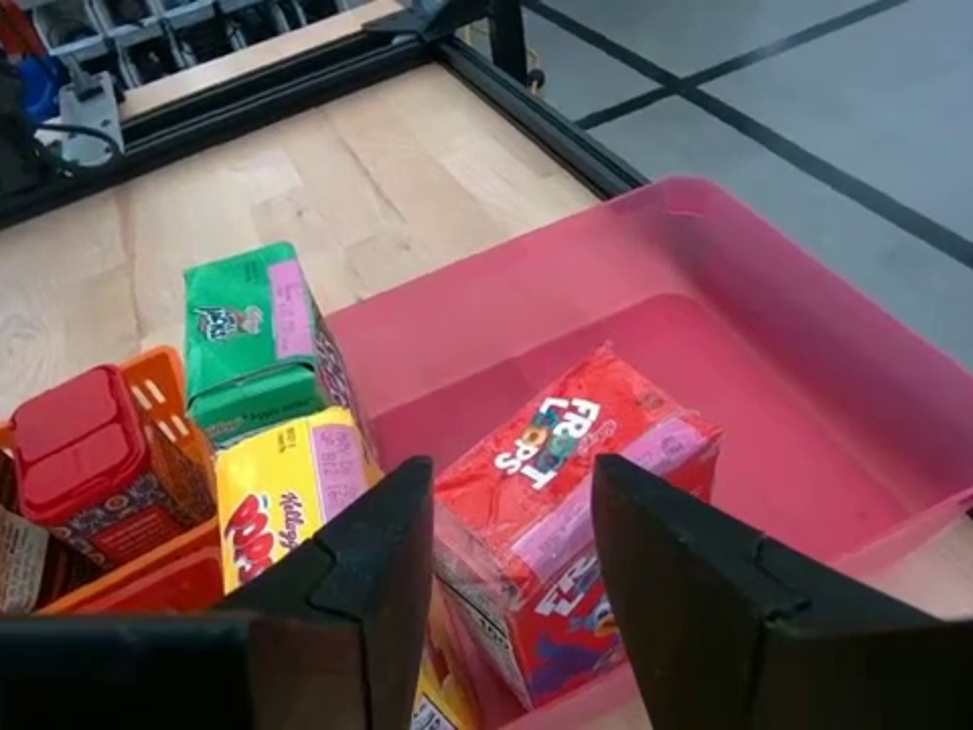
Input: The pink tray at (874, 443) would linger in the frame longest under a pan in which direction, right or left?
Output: right
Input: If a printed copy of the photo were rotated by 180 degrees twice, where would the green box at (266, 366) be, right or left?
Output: left
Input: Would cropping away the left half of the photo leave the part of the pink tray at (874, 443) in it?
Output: yes
